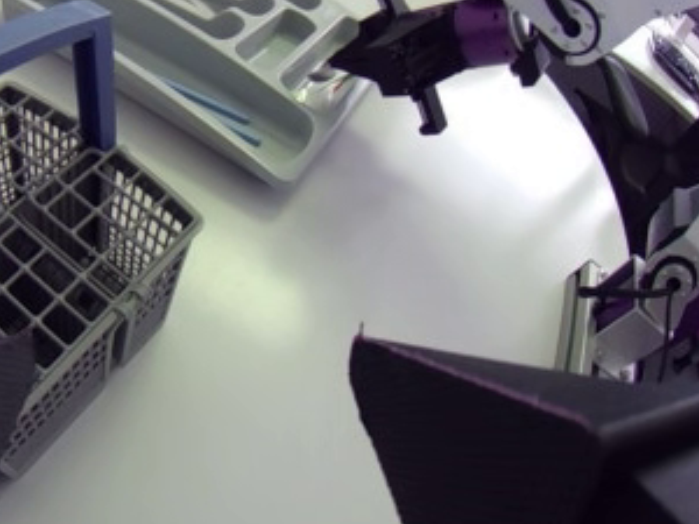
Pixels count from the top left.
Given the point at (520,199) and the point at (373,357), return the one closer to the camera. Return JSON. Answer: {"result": "point at (373,357)"}
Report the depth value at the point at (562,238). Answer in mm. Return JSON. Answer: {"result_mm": 572}
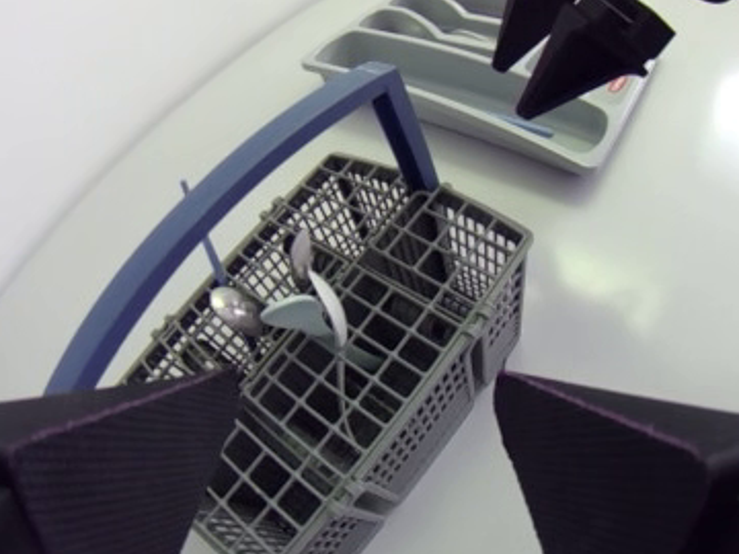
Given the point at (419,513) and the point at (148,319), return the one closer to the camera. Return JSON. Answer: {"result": "point at (419,513)"}
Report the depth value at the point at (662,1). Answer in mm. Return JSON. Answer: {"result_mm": 534}
